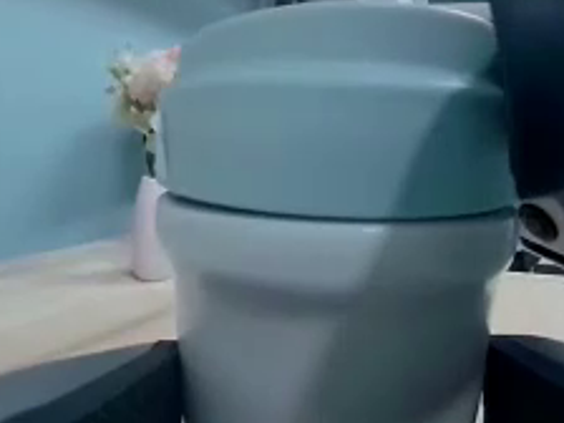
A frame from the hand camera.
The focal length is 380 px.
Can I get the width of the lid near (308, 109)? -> 27 millimeters
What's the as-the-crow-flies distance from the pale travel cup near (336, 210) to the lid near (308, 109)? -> 13 millimeters
